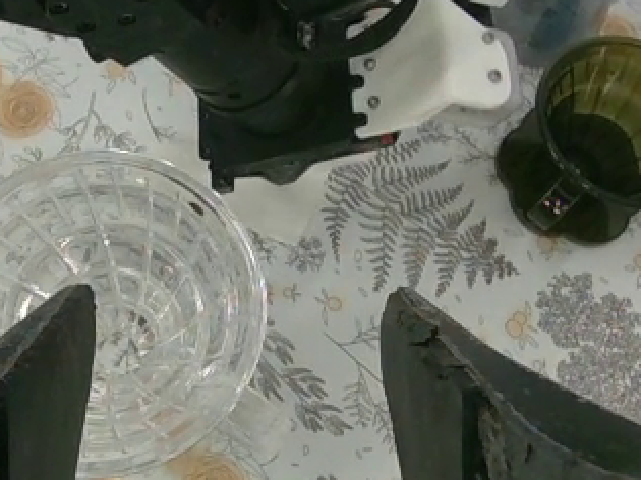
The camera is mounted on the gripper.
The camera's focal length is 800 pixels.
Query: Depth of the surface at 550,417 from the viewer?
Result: 89 millimeters
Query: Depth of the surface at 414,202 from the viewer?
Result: 505 millimeters
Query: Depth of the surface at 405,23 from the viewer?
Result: 327 millimeters
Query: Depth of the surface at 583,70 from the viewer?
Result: 474 millimeters
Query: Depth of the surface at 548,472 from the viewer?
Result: 73 millimeters
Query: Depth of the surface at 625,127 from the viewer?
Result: 499 millimeters
